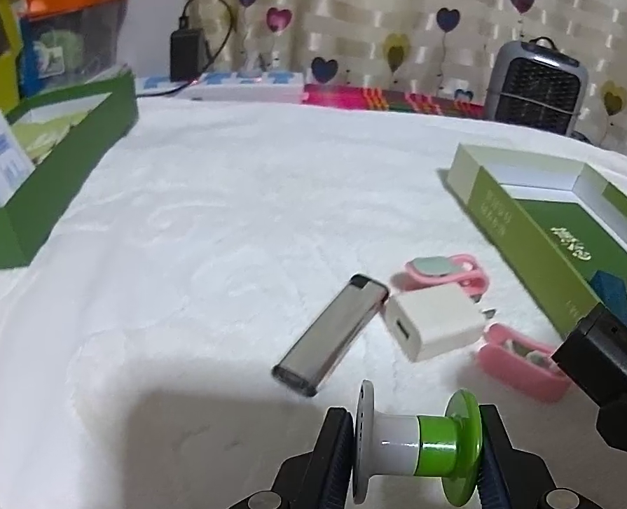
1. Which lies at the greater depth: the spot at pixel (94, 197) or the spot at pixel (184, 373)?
spot at pixel (94, 197)
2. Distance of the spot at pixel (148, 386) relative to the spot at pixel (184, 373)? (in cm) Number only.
1.8
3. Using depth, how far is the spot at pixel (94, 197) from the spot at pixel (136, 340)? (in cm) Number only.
14.8
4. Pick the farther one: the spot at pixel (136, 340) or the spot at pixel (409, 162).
spot at pixel (409, 162)
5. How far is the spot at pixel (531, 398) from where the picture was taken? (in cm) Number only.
17.6
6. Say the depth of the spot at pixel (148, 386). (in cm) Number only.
17.4
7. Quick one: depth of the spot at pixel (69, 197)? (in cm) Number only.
28.1
